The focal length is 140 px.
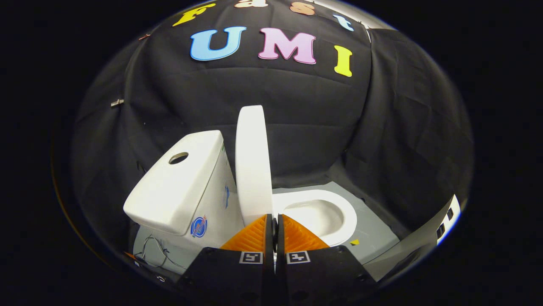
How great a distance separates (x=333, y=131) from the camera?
929 mm

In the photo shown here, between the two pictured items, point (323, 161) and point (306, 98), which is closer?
point (306, 98)

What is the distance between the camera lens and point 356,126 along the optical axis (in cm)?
96.3

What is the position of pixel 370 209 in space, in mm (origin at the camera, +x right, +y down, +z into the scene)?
(763, 464, 852)

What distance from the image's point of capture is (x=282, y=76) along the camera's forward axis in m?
0.637

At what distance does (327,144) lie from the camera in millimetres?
984

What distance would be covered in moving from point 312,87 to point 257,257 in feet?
2.895

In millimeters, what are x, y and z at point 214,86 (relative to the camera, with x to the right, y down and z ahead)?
(-316, -432, 583)

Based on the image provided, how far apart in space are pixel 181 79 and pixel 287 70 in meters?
0.593

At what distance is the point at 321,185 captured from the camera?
43.85 inches

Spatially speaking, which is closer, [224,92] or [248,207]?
[248,207]

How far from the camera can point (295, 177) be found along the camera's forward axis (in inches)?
43.08

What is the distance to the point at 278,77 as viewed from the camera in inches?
25.12

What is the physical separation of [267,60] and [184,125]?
631 millimetres

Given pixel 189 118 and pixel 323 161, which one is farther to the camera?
pixel 323 161

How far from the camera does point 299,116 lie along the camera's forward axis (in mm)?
800

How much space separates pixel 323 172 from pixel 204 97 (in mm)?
1103

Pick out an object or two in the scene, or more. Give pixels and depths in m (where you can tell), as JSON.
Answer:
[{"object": "tank", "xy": [183, 183], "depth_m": 0.163}, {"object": "thin wire", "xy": [166, 257]}, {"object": "grey floor plate", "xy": [373, 229], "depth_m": 0.684}]
